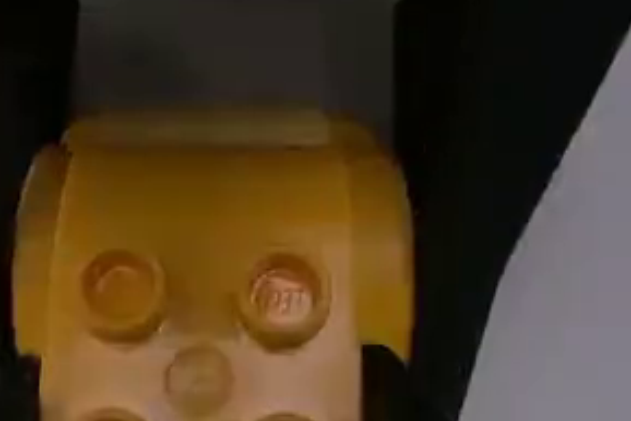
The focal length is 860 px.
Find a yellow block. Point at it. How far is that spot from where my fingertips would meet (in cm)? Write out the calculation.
Where the fingertips would meet: pixel (202, 400), depth ≈ 9.5 cm
Yellow block: pixel (210, 262), depth ≈ 8.9 cm
Forward = object depth - fingertip depth = 8.9 - 9.5 = -0.6 cm
Right of the fingertips ≈ 0.1 cm
Down from the fingertips ≈ -1.6 cm
Distance = sqrt(forward^2 + right^2 + down^2) = sqrt((-0.6)^2 + 0.1^2 + (-1.6)^2) = 1.7 cm
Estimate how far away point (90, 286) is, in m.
0.088
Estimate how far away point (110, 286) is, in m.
0.089
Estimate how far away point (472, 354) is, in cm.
10.8
